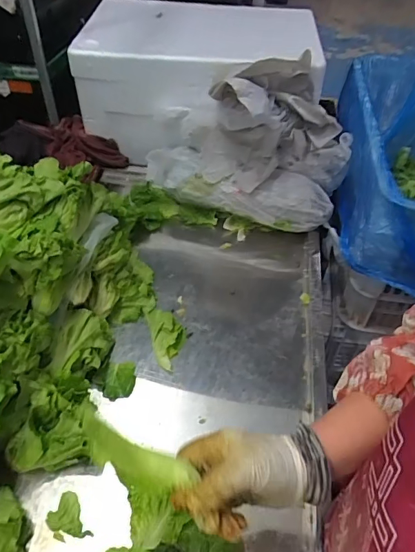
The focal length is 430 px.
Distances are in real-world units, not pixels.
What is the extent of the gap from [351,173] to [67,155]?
556 millimetres

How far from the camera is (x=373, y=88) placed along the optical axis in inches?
38.19

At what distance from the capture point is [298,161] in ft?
2.488

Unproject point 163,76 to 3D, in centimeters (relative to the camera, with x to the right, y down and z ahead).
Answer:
(-7.8, -35.5, 76.5)

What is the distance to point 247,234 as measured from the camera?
2.599ft

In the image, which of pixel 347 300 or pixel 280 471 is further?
pixel 347 300

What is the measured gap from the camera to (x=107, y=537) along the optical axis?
1.521 feet

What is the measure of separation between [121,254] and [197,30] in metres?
0.689

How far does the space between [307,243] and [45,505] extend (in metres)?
0.558

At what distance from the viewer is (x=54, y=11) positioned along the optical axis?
2.653 ft

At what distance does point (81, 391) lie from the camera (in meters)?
0.533

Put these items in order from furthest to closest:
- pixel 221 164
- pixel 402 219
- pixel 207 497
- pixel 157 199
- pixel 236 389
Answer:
pixel 157 199 > pixel 221 164 > pixel 402 219 > pixel 236 389 > pixel 207 497

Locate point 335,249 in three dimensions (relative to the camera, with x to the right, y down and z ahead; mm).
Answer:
(237, -49, 796)

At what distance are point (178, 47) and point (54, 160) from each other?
2.256 feet

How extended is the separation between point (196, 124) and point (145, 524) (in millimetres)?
596

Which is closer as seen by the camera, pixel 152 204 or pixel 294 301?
pixel 294 301

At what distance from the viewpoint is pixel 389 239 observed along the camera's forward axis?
2.237 feet

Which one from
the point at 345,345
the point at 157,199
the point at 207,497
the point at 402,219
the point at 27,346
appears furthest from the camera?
the point at 345,345

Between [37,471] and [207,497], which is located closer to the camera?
[207,497]

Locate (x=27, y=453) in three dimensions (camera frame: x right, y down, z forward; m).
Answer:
(-0.199, 0.196, 0.481)

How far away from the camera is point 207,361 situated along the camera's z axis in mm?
606

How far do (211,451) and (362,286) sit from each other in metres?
0.549

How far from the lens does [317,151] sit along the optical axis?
0.749m
